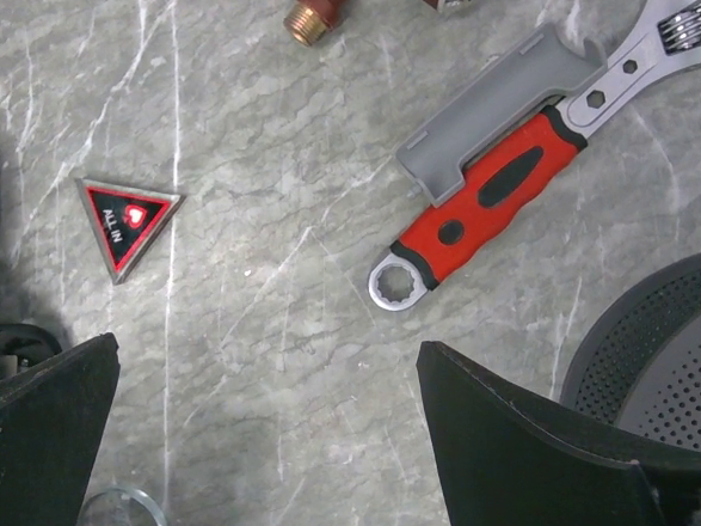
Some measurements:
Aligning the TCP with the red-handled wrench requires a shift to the right.
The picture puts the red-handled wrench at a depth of 25 cm.
